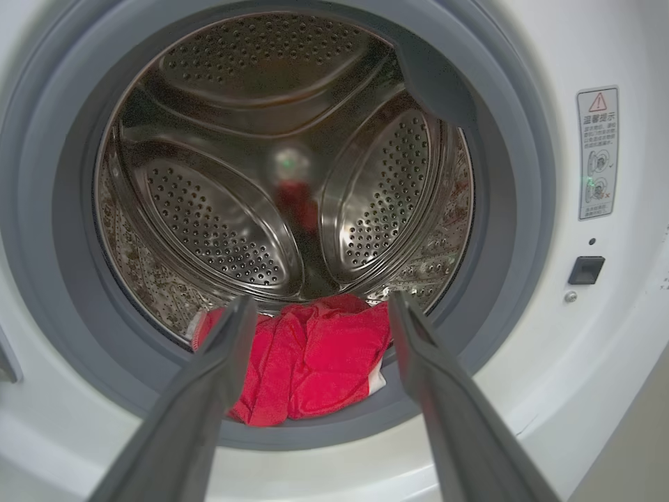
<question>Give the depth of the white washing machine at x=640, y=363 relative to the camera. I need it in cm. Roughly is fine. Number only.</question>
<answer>27</answer>
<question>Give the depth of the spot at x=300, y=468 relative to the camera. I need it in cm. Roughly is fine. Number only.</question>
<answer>29</answer>
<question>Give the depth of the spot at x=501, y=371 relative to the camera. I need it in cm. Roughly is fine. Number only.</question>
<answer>28</answer>
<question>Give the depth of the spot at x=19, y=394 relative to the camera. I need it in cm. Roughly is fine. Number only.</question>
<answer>22</answer>
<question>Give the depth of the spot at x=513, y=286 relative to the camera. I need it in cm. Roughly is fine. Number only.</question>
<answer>24</answer>
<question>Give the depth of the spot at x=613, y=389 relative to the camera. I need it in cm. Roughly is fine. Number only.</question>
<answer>28</answer>
